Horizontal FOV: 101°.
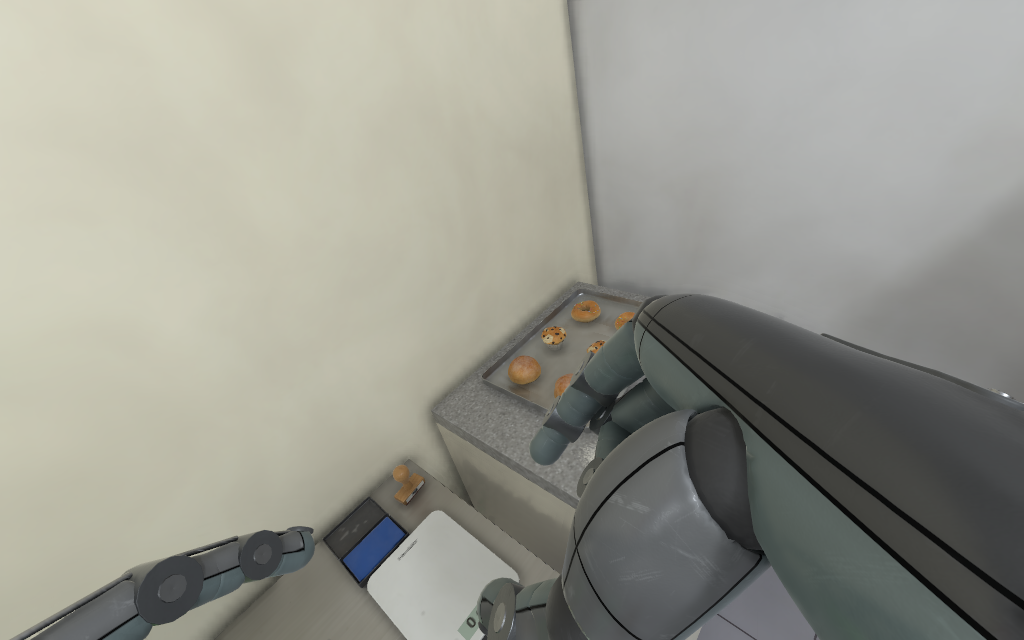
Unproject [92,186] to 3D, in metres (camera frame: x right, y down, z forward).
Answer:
(-0.476, -0.152, 0.478)

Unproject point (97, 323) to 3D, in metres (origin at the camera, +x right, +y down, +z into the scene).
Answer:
(-0.501, 0.004, 0.508)

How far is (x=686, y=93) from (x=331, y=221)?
78.1cm

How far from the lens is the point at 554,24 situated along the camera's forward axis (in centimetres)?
95.5

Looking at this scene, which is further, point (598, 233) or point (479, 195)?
point (598, 233)

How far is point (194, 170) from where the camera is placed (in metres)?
0.542

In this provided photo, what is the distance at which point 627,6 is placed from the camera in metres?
0.893

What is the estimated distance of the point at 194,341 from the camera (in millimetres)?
587

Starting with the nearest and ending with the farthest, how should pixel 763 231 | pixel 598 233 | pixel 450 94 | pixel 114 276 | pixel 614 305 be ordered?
pixel 114 276
pixel 450 94
pixel 763 231
pixel 614 305
pixel 598 233

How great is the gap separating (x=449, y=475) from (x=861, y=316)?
1.017m

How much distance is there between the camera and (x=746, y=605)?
125.0cm

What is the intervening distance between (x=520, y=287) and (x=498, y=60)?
504 millimetres

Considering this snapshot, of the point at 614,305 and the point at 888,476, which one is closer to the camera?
the point at 888,476

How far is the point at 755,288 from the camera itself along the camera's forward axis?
1046mm

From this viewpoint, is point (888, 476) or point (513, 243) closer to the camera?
point (888, 476)

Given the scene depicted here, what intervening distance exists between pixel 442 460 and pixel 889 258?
1047 mm

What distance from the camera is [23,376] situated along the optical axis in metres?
0.474

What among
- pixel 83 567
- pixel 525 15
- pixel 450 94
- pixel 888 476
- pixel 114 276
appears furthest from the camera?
pixel 525 15

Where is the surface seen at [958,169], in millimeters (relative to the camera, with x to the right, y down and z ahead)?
(750, -253, 707)

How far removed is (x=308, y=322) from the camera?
0.700 metres

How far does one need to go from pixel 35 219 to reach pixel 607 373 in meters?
0.633

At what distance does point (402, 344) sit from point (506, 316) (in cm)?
31.0

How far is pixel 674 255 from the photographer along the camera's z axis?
3.748 ft
